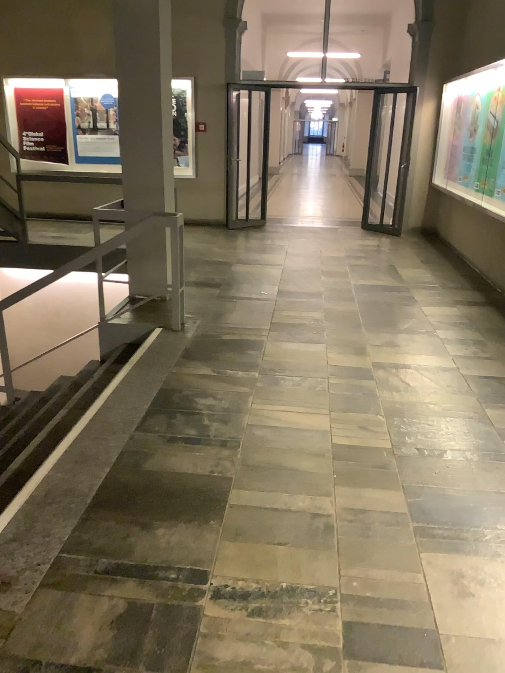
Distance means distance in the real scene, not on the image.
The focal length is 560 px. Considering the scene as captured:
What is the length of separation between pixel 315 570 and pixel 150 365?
81.4 inches

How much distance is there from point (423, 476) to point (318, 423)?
2.18ft

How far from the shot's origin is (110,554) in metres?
2.08

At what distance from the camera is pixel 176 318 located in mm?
4465

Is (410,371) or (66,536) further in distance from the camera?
(410,371)

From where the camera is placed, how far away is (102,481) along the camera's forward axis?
8.23 ft

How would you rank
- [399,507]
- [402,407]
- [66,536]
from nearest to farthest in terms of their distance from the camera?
[66,536] → [399,507] → [402,407]

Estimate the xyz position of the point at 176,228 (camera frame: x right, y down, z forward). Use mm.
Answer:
(-599, -800, 4453)

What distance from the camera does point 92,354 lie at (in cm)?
461

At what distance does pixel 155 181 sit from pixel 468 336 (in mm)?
2913

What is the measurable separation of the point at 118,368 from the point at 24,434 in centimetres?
74

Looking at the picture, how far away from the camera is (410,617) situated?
184 cm

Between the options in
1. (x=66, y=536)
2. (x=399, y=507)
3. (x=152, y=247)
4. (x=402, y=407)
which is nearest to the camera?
(x=66, y=536)

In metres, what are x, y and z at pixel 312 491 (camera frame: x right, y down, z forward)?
(0.27, 0.72, 2.49)

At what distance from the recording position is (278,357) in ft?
13.0

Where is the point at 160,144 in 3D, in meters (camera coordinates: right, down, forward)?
(-0.78, -1.58, 4.79)

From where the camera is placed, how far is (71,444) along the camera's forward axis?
9.21 ft

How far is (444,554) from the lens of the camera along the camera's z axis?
2.12m

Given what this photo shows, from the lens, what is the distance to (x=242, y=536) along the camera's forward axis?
7.22ft

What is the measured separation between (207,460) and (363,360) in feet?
5.39

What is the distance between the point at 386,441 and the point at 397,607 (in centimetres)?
110
